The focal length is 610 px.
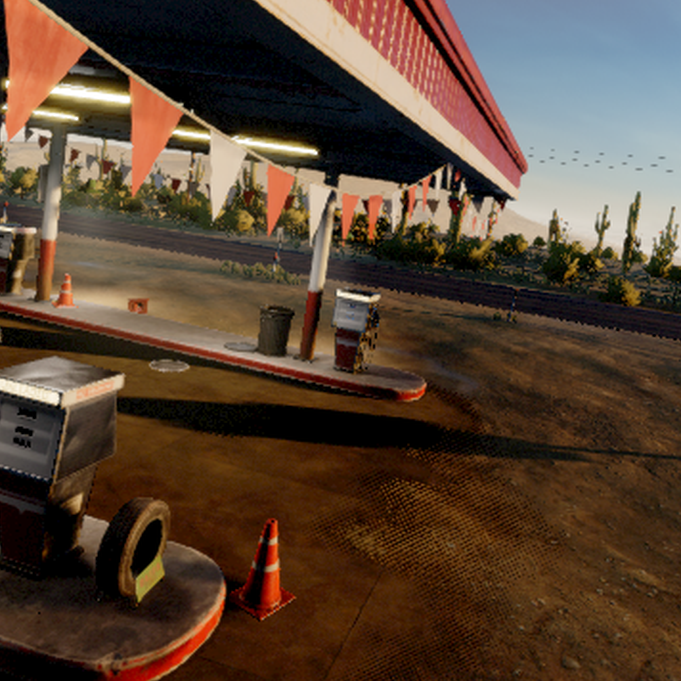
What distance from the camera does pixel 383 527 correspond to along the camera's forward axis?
7.00 metres

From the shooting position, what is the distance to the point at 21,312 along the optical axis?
13.8 meters

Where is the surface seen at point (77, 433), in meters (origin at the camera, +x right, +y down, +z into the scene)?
(-1.93, 0.66, 5.04)

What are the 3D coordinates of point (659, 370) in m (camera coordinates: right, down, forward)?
(8.33, 0.77, 15.17)

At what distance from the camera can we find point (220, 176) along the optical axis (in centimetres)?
267

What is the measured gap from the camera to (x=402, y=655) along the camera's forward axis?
512 centimetres

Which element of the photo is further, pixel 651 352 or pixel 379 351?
pixel 651 352

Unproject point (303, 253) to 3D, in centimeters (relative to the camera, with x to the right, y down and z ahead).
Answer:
(-181, -470, 3245)

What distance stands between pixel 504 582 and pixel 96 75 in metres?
6.69

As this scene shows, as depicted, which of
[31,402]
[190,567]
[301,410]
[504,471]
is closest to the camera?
[31,402]

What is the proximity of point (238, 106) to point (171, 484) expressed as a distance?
14.4 ft

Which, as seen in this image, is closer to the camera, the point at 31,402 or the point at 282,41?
the point at 282,41

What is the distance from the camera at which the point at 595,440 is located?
10.1 meters

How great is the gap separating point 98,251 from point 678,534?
21.5 meters

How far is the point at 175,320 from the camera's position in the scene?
15.0 meters

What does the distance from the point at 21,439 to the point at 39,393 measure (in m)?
0.42

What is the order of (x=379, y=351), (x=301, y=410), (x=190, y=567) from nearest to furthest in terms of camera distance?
(x=190, y=567)
(x=301, y=410)
(x=379, y=351)

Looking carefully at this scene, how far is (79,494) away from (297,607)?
78.7 inches

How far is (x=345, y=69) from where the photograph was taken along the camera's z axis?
273 centimetres

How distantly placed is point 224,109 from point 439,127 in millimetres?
4030

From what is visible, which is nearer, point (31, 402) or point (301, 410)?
point (31, 402)

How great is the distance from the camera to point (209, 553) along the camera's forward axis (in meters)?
6.15

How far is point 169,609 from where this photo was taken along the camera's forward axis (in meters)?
5.06
